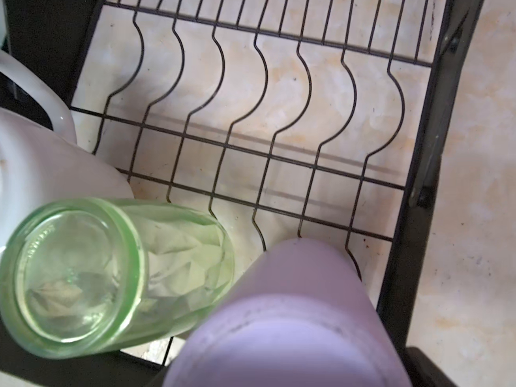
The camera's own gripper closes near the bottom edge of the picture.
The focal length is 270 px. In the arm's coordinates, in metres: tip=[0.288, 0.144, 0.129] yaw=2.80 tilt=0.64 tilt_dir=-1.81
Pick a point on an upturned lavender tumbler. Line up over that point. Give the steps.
Upturned lavender tumbler: at (292, 359)
Going straight down, the gripper lands at: (307, 323)
Gap right in the picture: about 0.002 m
Gap up in the picture: about 0.016 m (as if seen from straight overhead; perspective puts the point's pixel below the landing spot)
Picture right, in the arm's axes = (cos(yaw), sin(yaw)) = (cos(2.80), sin(2.80)) = (-0.942, 0.335)
Picture up, in the arm's axes = (-sin(yaw), cos(yaw)) = (-0.335, -0.942)
Move = gap right * picture right + gap up * picture up = 0.002 * (-0.942, 0.335) + 0.016 * (-0.335, -0.942) = (-0.007, -0.014) m
Goal = tip + move = (0.288, 0.144) + (-0.007, -0.014) = (0.281, 0.130) m
Length of the move = sqrt((-0.007)^2 + (-0.014)^2) = 0.016 m
Lined up already (within 0.02 m)? 0.016 < 0.02, so yes
